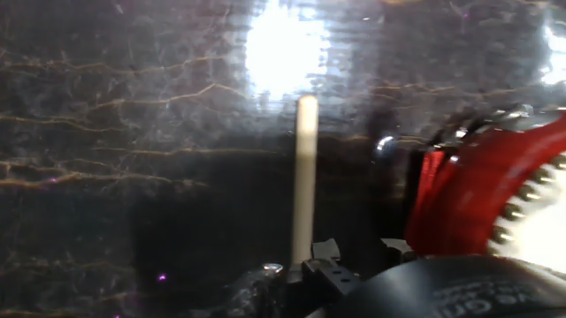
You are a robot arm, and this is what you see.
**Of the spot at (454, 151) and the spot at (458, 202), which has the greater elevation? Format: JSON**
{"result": "spot at (458, 202)"}

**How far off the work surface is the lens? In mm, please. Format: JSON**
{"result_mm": 300}

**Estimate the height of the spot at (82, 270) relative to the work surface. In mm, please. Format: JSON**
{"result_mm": 0}

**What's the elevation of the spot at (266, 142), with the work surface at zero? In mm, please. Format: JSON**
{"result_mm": 0}

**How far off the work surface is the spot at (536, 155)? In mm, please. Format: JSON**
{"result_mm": 93}

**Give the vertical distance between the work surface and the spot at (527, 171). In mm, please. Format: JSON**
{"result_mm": 97}

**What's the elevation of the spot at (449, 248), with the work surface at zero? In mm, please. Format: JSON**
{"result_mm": 76}

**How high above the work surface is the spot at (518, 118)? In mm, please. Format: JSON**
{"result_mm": 58}

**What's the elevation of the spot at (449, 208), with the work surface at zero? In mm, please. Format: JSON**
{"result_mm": 64}

